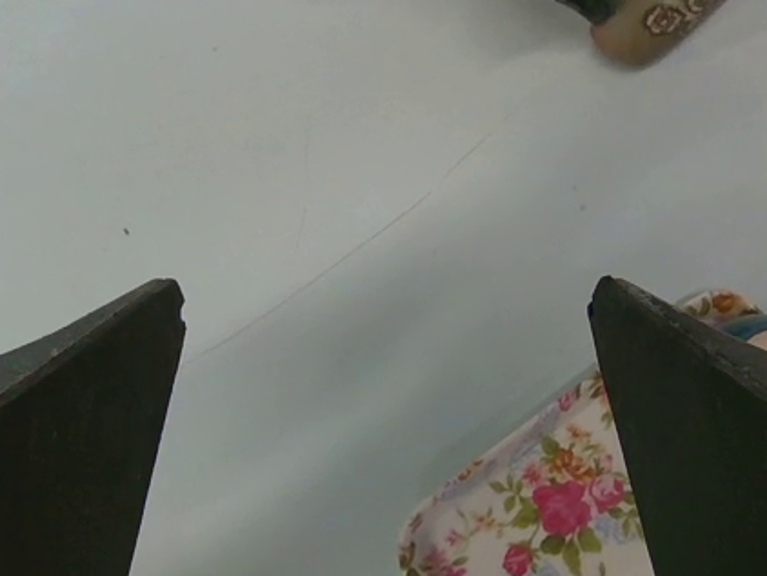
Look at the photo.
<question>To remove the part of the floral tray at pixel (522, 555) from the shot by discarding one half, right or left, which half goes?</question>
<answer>right</answer>
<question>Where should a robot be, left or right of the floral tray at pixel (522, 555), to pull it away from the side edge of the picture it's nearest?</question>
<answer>left</answer>
